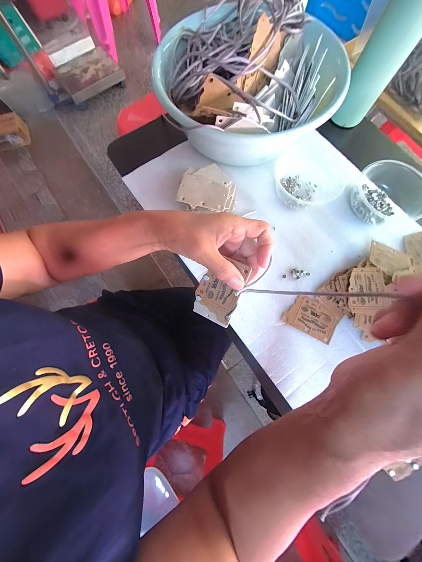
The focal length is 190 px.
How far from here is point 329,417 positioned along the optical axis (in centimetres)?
13.7

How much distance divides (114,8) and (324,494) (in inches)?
119.26

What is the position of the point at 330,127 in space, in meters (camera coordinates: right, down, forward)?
(0.251, -0.324, 0.401)

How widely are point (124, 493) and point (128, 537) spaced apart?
28mm

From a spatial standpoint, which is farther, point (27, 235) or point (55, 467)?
point (27, 235)

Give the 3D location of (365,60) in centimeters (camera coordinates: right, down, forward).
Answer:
(25.1, -36.0, 31.0)

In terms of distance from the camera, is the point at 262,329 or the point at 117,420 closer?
the point at 117,420

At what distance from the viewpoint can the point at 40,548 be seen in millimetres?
120

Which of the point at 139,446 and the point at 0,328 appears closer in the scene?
the point at 0,328

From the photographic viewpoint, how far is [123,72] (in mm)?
1412

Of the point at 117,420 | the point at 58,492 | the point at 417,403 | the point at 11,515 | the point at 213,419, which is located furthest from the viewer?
the point at 213,419

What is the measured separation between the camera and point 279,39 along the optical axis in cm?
29.3

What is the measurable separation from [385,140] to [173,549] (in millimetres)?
719

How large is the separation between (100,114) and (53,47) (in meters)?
0.422

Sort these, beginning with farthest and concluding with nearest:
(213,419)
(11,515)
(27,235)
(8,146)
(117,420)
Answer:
(8,146), (213,419), (27,235), (117,420), (11,515)

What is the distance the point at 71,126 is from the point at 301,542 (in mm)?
2814

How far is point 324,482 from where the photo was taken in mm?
137

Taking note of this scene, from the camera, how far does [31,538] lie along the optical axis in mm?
122

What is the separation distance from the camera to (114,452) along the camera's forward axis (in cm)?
18.3

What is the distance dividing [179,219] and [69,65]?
2101 millimetres

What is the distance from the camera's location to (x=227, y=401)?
0.935 m

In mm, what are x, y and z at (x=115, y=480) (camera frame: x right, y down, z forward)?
(-84, 175, 167)

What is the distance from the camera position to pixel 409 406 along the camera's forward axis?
0.098m
